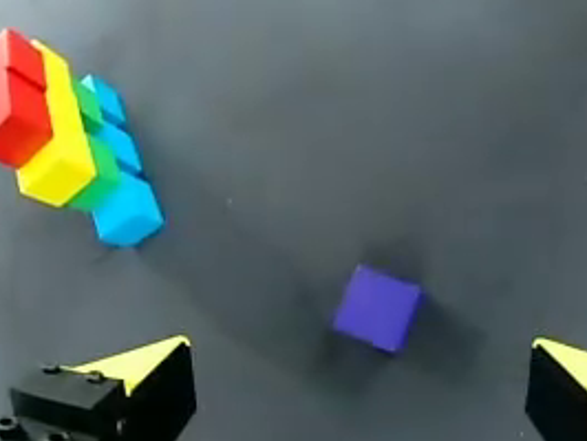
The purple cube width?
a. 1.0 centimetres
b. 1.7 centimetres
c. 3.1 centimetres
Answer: c
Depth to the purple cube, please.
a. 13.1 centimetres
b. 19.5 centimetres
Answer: b
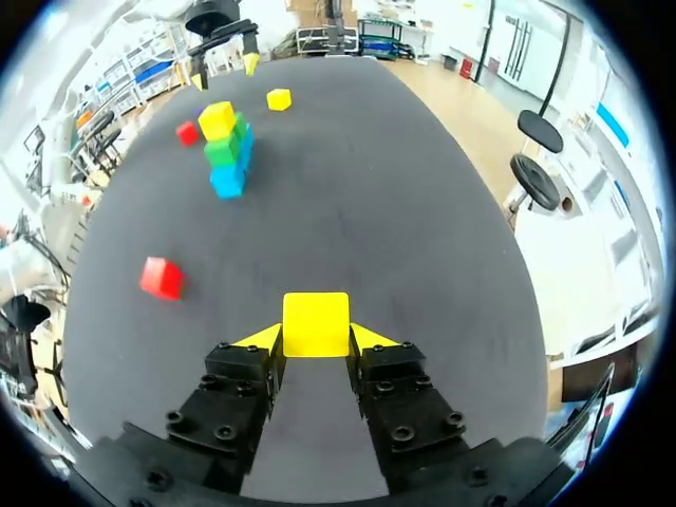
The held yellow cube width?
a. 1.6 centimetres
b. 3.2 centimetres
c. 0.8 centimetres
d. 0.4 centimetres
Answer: b
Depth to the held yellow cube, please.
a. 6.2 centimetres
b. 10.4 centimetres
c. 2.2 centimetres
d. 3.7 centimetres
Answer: b
